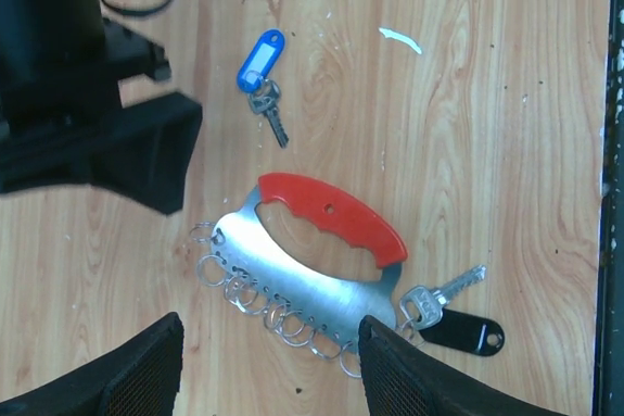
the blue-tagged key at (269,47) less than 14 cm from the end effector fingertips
No.
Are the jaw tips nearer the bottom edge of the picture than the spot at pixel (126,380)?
No.
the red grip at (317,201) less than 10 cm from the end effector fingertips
No.
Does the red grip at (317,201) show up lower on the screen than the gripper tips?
No.
